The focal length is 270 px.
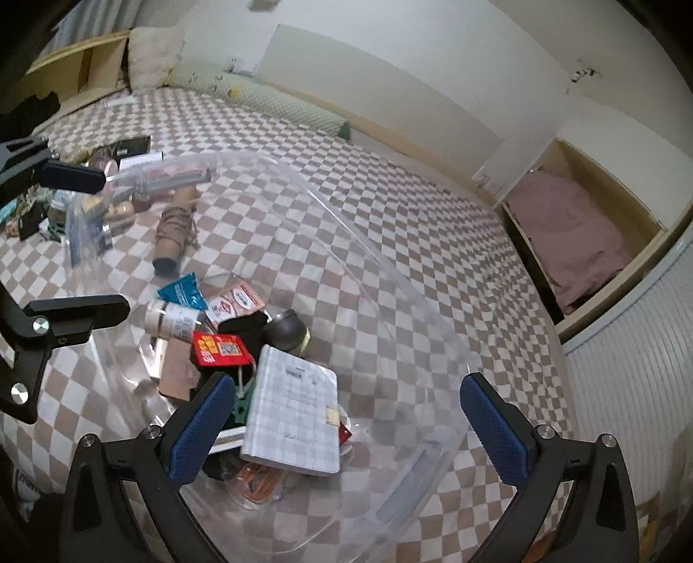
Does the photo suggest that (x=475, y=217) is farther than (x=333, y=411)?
Yes

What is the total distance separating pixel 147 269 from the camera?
0.34 m

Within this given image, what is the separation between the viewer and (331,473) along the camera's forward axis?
23.9 centimetres

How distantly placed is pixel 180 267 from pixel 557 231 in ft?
4.13

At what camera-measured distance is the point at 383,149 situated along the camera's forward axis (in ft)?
3.48

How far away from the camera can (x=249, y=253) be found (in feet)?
1.51

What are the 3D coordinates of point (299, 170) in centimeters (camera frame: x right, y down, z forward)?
(-13.9, -36.4, 69.8)

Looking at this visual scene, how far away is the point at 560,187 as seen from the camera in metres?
0.87

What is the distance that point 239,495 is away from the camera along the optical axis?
21.8 cm

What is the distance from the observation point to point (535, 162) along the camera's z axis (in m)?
1.01

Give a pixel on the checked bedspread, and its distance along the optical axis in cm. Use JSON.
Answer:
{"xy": [412, 208], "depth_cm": 83.6}

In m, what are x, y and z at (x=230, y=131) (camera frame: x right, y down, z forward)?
(-0.386, -0.543, 0.689)

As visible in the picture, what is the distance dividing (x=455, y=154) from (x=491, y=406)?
133.2 centimetres

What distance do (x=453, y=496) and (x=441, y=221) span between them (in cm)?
82.2

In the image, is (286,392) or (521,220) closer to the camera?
(286,392)

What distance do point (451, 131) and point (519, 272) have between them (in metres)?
0.70

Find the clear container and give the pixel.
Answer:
[399,280]

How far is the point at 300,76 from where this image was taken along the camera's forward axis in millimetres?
855

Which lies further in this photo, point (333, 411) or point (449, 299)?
point (449, 299)
